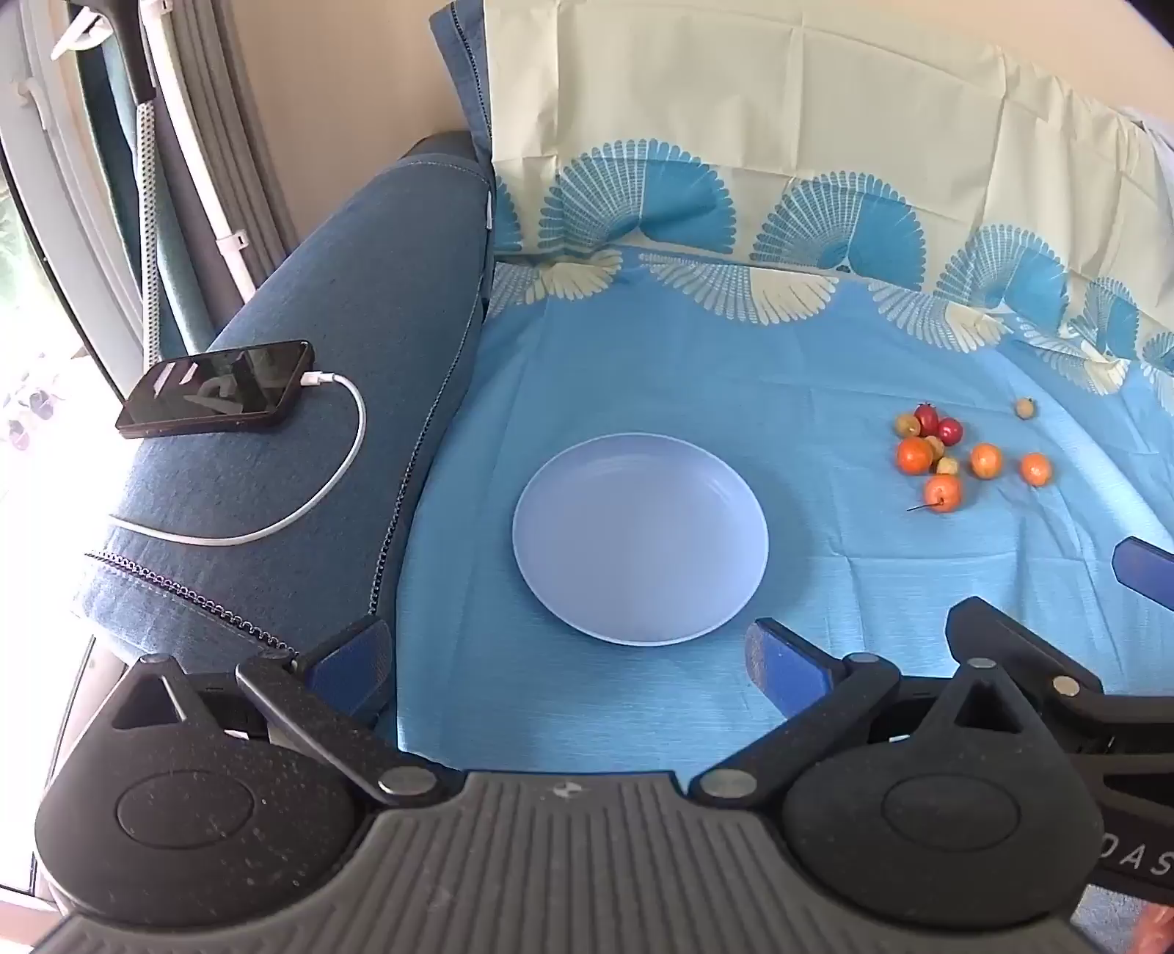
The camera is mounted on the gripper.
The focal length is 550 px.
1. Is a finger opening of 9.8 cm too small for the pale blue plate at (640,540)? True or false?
true
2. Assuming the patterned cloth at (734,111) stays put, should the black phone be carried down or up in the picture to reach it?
up
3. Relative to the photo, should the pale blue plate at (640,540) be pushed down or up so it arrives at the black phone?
up
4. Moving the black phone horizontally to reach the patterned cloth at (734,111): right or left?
right
